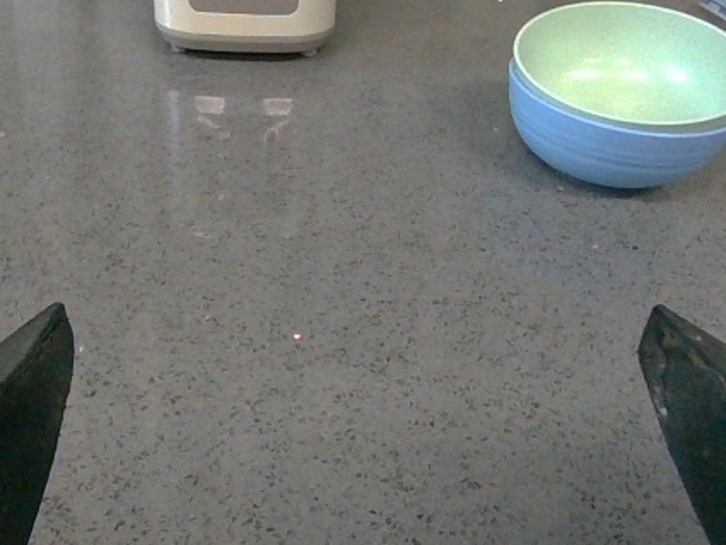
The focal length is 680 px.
* **the green bowl at <626, 64> approach-axis distance ahead of gripper:** 36.3 cm
* **left or right from the gripper to the green bowl at <626, 64>:** right
